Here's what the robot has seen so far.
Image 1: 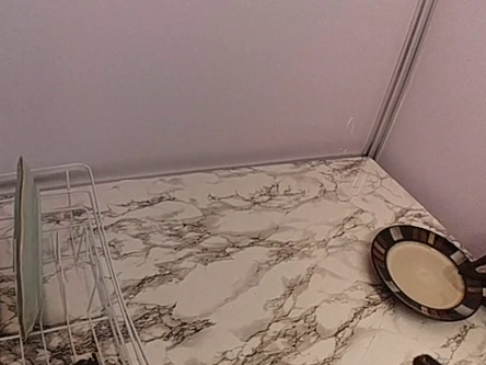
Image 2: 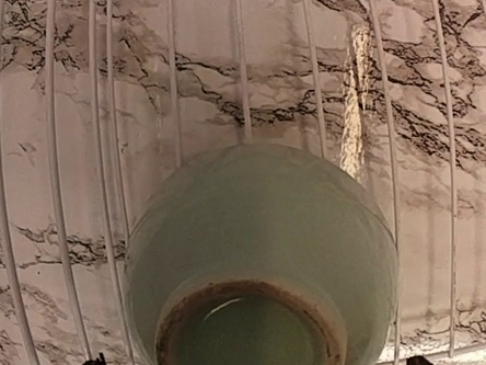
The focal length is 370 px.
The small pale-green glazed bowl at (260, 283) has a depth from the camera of 9.2 cm.
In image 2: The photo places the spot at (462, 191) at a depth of 16.8 cm.
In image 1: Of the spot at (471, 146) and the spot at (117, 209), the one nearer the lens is the spot at (117, 209).
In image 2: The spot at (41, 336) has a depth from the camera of 20.0 cm.
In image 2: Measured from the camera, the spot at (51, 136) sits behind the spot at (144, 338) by 8.4 cm.
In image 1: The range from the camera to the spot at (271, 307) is 48.3 cm.
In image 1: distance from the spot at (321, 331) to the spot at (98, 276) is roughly 31.1 cm
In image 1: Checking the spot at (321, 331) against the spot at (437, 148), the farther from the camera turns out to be the spot at (437, 148).
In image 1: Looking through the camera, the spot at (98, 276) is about 46.8 cm away.
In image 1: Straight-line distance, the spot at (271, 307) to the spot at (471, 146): 55.2 cm.
